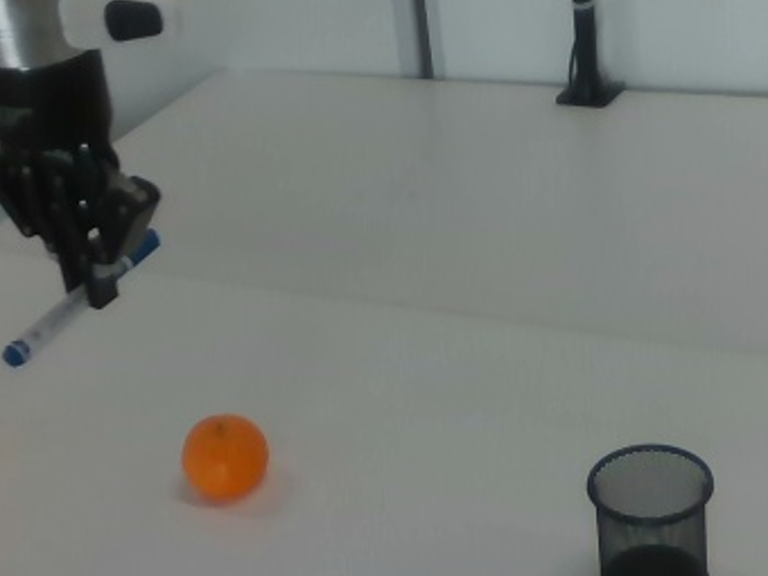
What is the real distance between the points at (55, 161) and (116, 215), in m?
0.050
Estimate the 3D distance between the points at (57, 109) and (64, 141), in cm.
2.0
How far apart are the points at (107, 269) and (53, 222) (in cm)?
4.5
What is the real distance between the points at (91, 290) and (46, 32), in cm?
18.8
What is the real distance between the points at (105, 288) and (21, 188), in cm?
8.2
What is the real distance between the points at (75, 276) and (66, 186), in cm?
8.7
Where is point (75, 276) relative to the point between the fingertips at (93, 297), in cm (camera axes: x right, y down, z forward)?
-1.0, -1.3, -1.0
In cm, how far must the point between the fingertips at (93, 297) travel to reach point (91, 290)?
2.2
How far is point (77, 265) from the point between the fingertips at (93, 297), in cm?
2.4
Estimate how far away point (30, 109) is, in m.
0.781
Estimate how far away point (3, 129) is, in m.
0.794
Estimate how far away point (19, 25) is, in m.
0.744
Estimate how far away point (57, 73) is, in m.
0.779
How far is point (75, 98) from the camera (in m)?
0.787
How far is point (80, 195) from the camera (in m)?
0.835
